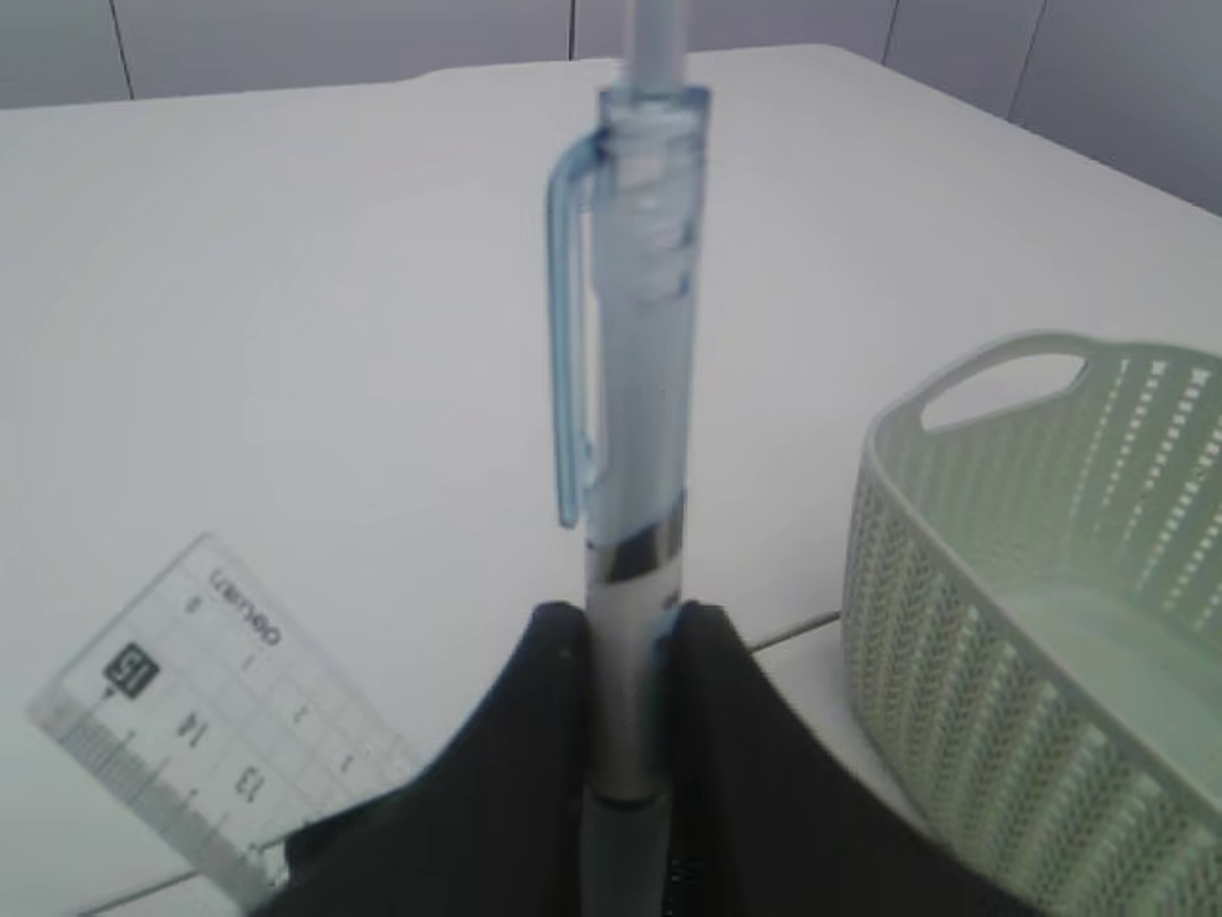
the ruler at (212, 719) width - 4 centimetres
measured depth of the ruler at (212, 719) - 12 centimetres
